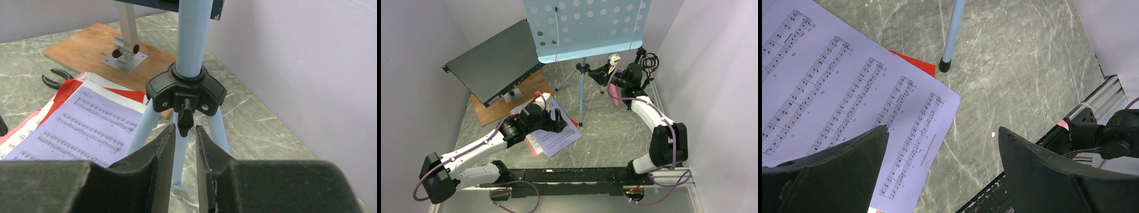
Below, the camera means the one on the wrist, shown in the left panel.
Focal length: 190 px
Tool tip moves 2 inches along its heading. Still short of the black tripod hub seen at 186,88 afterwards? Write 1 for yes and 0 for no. 0
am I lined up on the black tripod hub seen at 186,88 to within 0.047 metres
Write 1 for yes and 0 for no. 1
